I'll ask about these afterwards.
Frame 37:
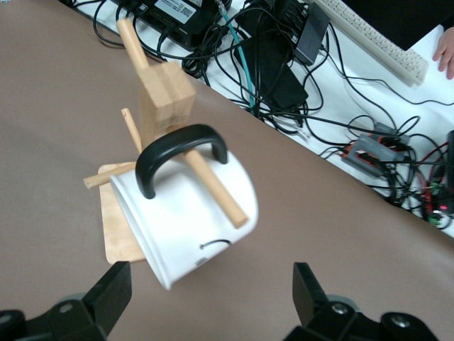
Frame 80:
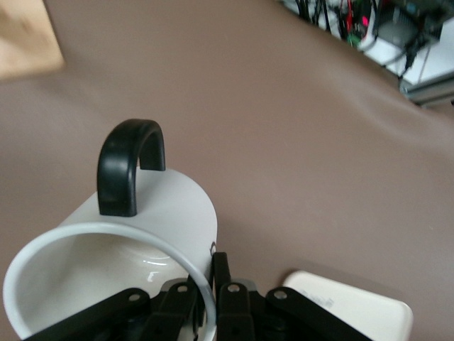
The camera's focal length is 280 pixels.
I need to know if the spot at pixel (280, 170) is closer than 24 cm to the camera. Nope.
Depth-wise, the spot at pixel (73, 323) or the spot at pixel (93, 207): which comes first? spot at pixel (73, 323)
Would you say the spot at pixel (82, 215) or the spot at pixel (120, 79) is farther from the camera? spot at pixel (120, 79)
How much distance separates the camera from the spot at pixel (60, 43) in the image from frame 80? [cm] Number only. 40.4
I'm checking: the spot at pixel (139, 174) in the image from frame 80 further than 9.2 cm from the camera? Yep.
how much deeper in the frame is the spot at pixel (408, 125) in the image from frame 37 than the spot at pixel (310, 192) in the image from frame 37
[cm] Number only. 15.1
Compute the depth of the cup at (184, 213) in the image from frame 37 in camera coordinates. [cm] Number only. 18.4
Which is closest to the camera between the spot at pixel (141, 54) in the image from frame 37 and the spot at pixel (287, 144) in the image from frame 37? spot at pixel (141, 54) in the image from frame 37
